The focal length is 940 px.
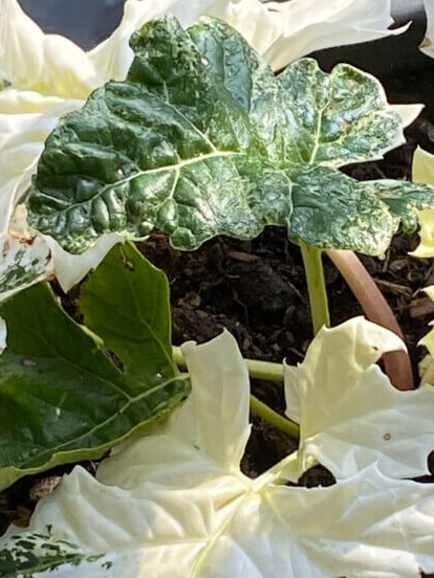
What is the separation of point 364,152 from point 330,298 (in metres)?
0.26

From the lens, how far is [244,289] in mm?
864

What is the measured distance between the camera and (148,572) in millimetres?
542

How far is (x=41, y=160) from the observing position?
1.70ft

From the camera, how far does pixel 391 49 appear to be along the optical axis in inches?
38.1

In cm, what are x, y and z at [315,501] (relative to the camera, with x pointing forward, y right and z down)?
(55, 6, 13)

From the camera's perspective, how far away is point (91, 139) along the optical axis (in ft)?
1.75

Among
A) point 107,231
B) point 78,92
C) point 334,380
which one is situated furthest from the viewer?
point 78,92

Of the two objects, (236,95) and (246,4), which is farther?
(246,4)

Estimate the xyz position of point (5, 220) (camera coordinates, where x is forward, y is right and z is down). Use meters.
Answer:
(0.65, -0.14, -0.05)

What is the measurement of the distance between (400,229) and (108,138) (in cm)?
42

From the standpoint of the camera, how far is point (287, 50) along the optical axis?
73 cm

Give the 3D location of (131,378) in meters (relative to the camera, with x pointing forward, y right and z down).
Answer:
(0.65, -0.06, 0.06)

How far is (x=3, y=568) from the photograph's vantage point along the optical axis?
0.56 meters

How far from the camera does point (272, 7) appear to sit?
78cm

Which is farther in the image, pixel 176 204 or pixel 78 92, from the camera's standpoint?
pixel 78 92

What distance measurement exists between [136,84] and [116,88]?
0.01 m

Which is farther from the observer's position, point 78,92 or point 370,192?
point 78,92

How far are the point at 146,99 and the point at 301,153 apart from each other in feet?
0.36

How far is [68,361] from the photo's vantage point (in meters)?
0.66

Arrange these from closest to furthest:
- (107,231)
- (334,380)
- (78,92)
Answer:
(107,231), (334,380), (78,92)

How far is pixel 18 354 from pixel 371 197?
27cm

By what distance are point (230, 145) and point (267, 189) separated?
51 millimetres
